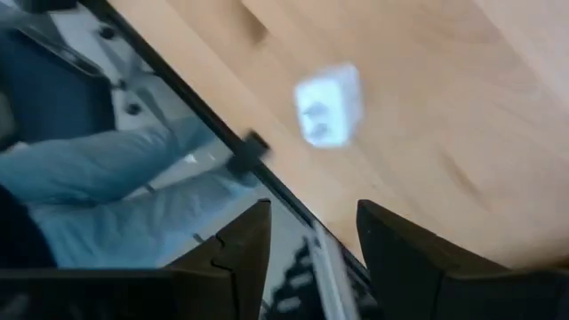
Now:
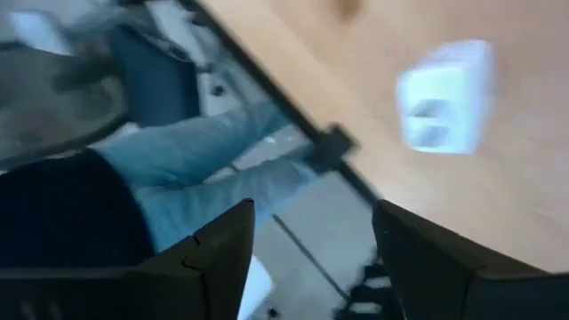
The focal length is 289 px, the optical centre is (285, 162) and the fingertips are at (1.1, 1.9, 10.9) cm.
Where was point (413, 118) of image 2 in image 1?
[308, 116]
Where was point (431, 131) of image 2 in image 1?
[321, 126]
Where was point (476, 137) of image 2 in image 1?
[352, 132]
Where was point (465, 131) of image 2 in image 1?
[343, 126]
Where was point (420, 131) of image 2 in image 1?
[313, 126]
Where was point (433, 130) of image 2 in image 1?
[322, 125]
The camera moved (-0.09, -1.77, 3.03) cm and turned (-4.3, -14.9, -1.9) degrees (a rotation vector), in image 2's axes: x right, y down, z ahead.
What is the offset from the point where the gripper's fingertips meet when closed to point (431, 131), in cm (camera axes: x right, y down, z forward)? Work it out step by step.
Match in image 1: (321, 126)
Lens distortion: small
Without the rotation = (321, 126) rotated by (4.3, 14.9, 1.9) degrees = (405, 103)
Disparity in y = 103 - 131 = -28 px
Pixels from centre = 103 - 162 = -59 px
Depth = (focal length × move down - pixels from centre × move ahead) / disparity = (289 × (-1.77) - (-59) × 3.03) / (-28) = (-511.53 - (-178.77)) / (-28) = -332.76 / (-28) = 11.9 cm
Right of the camera = (x - centre x) × depth / focal length = (431 - 285) × 11.9 / 289 = 6.0 cm
Down from the camera = (y - centre y) × depth / focal length = (131 - 162) × 11.9 / 289 = -1.3 cm
From the fingertips = (right, down, depth) - fingertips = (6.0, -1.3, 11.9) - (1.1, 1.9, 10.9) = (4.9, -3.2, 1.0) cm
Would the fingertips close on that exact spot? no
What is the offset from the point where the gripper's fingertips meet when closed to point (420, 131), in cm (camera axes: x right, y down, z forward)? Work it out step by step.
Match in image 1: (313, 126)
Lens distortion: small
Without the rotation = (313, 126) rotated by (4.3, 14.9, 1.9) degrees = (395, 103)
Disparity in y = 103 - 131 = -28 px
Pixels from centre = 103 - 162 = -59 px
Depth = (focal length × move down - pixels from centre × move ahead) / disparity = (289 × (-1.77) - (-59) × 3.03) / (-28) = (-511.53 - (-178.77)) / (-28) = -332.76 / (-28) = 11.9 cm
Right of the camera = (x - centre x) × depth / focal length = (420 - 285) × 11.9 / 289 = 5.6 cm
Down from the camera = (y - centre y) × depth / focal length = (131 - 162) × 11.9 / 289 = -1.3 cm
From the fingertips = (right, down, depth) - fingertips = (5.6, -1.3, 11.9) - (1.1, 1.9, 10.9) = (4.5, -3.2, 1.0) cm
Would the fingertips close on that exact spot? no
